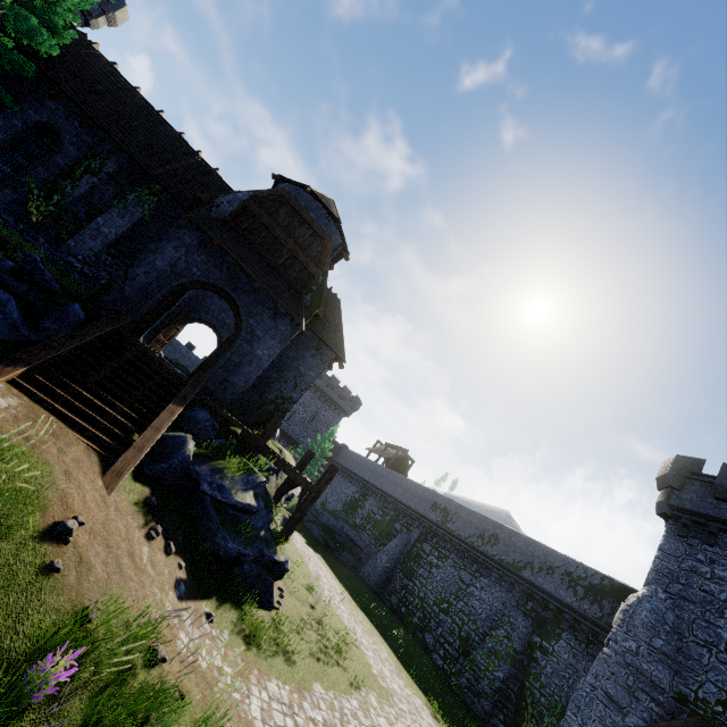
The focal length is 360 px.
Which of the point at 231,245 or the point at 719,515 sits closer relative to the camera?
the point at 231,245

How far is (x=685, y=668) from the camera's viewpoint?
14656mm

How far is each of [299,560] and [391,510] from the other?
19.8 metres

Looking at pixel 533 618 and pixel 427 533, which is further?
pixel 427 533

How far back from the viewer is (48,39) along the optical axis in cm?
1281

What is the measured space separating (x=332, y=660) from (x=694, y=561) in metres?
16.9

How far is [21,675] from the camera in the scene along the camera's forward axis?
4.37 meters

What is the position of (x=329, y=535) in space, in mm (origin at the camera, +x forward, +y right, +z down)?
(34781, -3206, 16467)

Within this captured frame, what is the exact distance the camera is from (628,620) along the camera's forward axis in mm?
16438

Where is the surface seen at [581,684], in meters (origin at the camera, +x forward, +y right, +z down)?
(16.20, 9.70, 14.30)

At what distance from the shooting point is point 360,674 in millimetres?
11922

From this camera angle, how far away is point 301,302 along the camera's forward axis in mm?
16219

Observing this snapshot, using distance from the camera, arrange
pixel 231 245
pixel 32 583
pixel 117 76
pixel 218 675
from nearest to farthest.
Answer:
pixel 32 583 → pixel 218 675 → pixel 231 245 → pixel 117 76

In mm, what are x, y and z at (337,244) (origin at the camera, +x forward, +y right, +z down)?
(21938, -1542, -7164)

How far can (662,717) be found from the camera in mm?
14102

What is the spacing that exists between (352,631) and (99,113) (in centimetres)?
2563

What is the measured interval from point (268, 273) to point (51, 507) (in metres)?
11.6

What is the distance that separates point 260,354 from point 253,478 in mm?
5932

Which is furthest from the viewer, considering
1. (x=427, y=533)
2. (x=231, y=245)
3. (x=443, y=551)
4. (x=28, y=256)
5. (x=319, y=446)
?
(x=319, y=446)

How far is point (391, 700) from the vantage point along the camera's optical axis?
12805 mm

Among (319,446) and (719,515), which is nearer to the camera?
(719,515)

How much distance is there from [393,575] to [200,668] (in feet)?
95.9

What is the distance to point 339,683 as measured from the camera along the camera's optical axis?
11.1m
